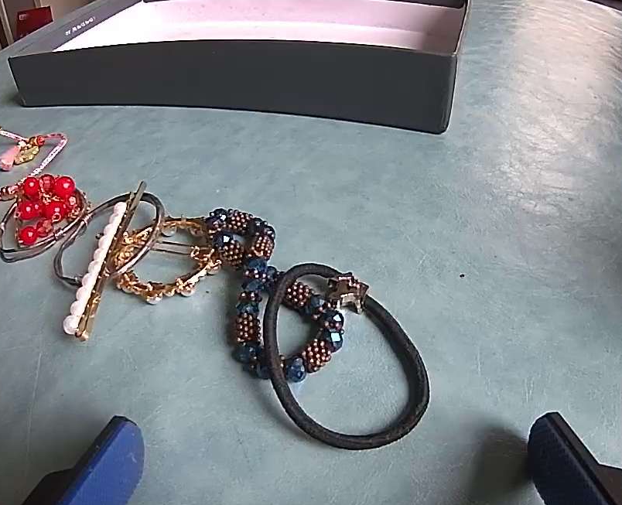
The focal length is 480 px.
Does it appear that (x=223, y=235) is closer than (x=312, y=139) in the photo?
Yes

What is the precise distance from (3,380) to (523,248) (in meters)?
0.187

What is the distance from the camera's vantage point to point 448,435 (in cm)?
11.2

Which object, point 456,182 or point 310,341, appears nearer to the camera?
point 310,341

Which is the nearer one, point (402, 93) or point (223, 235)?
point (223, 235)

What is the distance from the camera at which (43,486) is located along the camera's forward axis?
0.074 meters

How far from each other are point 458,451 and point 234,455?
5.7 cm

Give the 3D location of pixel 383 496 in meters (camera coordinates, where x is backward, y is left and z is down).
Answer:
(-0.102, -0.017, 0.058)

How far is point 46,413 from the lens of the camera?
0.396ft

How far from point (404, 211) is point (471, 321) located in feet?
0.183

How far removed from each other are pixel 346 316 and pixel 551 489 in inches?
3.06

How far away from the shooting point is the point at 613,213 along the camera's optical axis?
17.5 cm

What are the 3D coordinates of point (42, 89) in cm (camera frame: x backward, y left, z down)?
(-27.7, 18.5, -11.6)

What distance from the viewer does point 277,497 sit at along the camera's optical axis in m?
0.103

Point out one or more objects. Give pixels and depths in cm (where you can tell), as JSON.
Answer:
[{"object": "pearl clip", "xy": [95, 271], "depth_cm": 14.5}, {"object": "blue bead bracelet", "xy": [255, 279]}, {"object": "black hair tie", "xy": [348, 356]}]

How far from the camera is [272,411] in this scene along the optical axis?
0.121 meters

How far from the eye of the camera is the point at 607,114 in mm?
245

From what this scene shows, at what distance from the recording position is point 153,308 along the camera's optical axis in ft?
0.488
